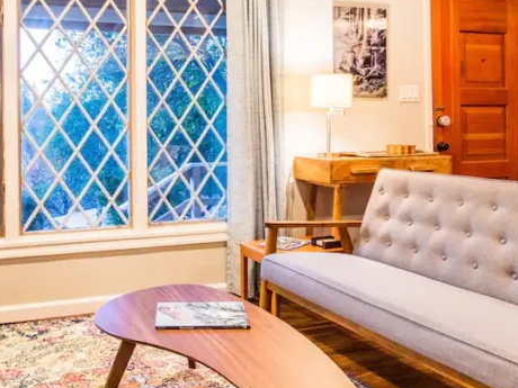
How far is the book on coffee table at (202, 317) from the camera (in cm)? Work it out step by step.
Opposite edges: (155, 314), (247, 314)
Physical size ≈ 30.2 cm
Apparent size = 247 − 155 = 92 px
Focal length ≈ 560 px
Depth = focal length × physical size / apparent size = 560 × 30.2 / 92 = 183.8 cm
